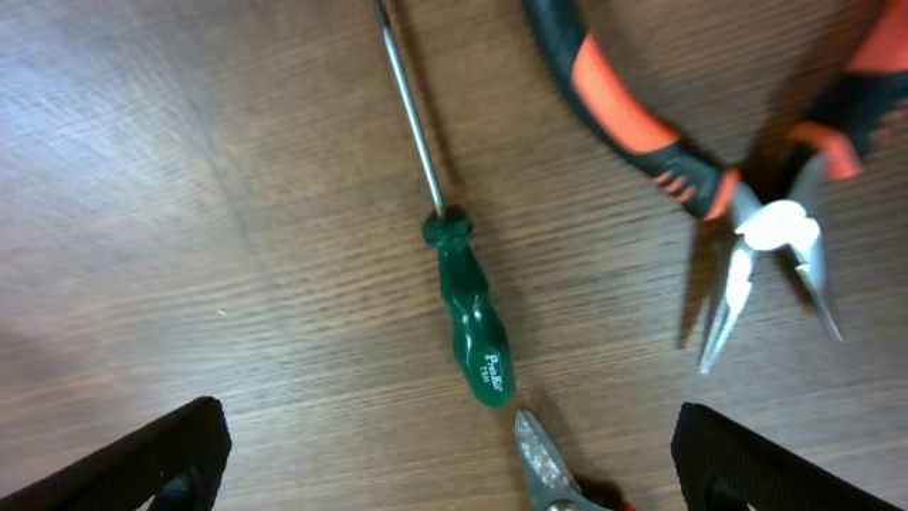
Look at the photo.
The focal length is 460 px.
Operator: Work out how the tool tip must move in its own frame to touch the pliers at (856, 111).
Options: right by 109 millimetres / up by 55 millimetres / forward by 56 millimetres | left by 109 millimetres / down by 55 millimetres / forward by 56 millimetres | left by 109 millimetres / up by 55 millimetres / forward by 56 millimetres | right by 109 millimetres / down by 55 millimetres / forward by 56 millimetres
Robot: right by 109 millimetres / up by 55 millimetres / forward by 56 millimetres
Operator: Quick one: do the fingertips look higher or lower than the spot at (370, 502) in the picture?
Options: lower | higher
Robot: higher
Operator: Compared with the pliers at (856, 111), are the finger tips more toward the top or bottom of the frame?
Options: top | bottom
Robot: bottom
